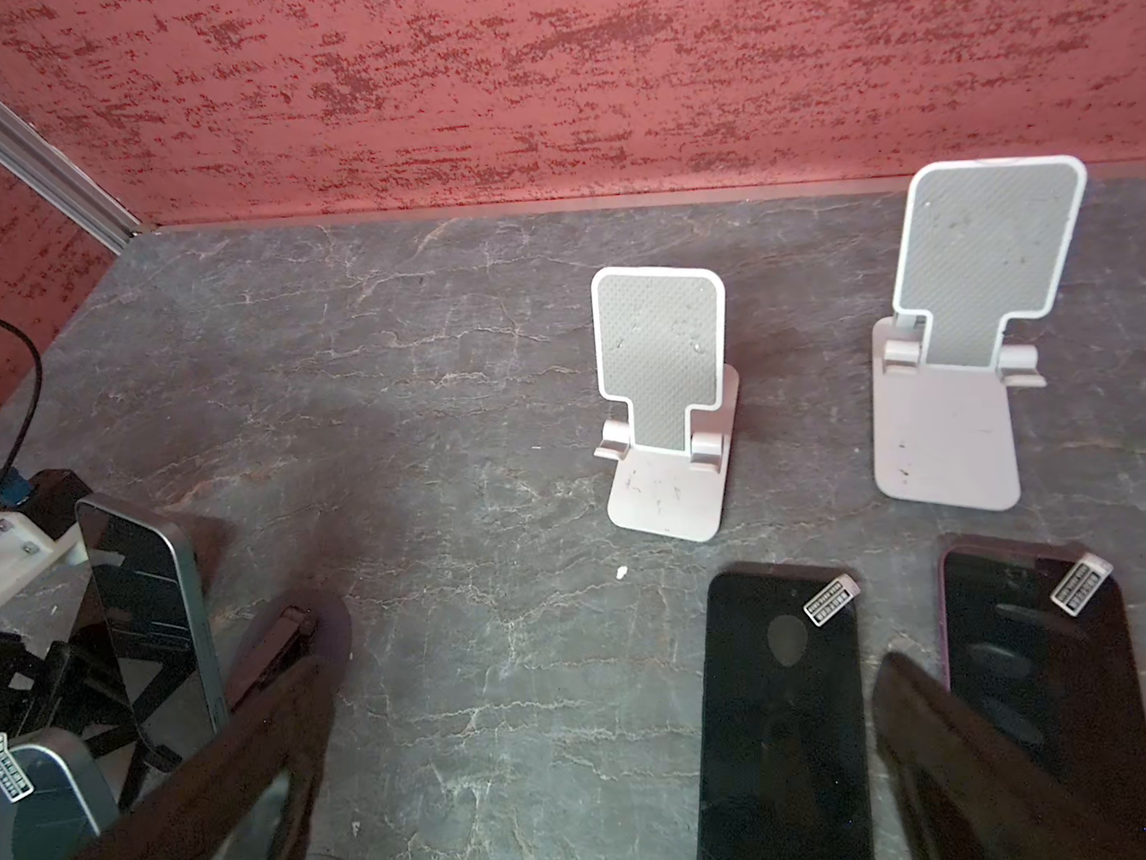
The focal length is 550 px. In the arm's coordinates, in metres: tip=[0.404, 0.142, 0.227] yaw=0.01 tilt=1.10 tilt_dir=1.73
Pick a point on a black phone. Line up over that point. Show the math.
Black phone: at (785, 783)
Where the gripper would land: (714, 754)
Gap right in the image ≈ 0.030 m
Gap up in the image ≈ -0.011 m
Image right, in the arm's axes = (cos(yaw), sin(yaw)) = (cos(0.01), sin(0.01)) = (1.000, 0.010)
Image up, in the arm's axes = (-sin(yaw), cos(yaw)) = (-0.010, 1.000)
Move = gap right × image right + gap up × image up = 0.030 × (1.000, 0.010) + (-0.011) × (-0.010, 1.000) = (0.030, -0.011) m
New position = tip + move = (0.404, 0.142) + (0.030, -0.011) = (0.434, 0.131) m
Length of the move = √(0.030² + (-0.011)²) = 0.032 m
Lined up to begin with (within 0.02 m)? 0.032 ≥ 0.02, so no
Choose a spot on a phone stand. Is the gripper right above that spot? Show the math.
Phone stand: at (992, 213)
Where the gripper would land: (714, 754)
Gap right in the image ≈ 0.159 m
Gap up in the image ≈ 0.181 m
Image right, in the arm's axes = (cos(yaw), sin(yaw)) = (cos(0.01), sin(0.01)) = (1.000, 0.010)
Image up, in the arm's axes = (-sin(yaw), cos(yaw)) = (-0.010, 1.000)
Move = gap right × image right + gap up × image up = 0.159 × (1.000, 0.010) + 0.181 × (-0.010, 1.000) = (0.157, 0.183) m
New position = tip + move = (0.404, 0.142) + (0.157, 0.183) = (0.561, 0.325) m
Length of the move = √(0.157² + 0.183²) = 0.241 m
Lined up (within 0.02 m)? 0.241 ≥ 0.02, so no
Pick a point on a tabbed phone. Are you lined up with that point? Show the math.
Tabbed phone: at (141, 551)
Where the gripper would land: (714, 754)
Gap right in the image ≈ -0.226 m
Gap up in the image ≈ 0.070 m
Image right, in the arm's axes = (cos(yaw), sin(yaw)) = (cos(0.01), sin(0.01)) = (1.000, 0.010)
Image up, in the arm's axes = (-sin(yaw), cos(yaw)) = (-0.010, 1.000)
Move = gap right × image right + gap up × image up = -0.226 × (1.000, 0.010) + 0.070 × (-0.010, 1.000) = (-0.227, 0.068) m
New position = tip + move = (0.404, 0.142) + (-0.227, 0.068) = (0.177, 0.210) m
Length of the move = √((-0.227)² + 0.068²) = 0.237 m
Lined up (within 0.02 m)? 0.237 ≥ 0.02, so no
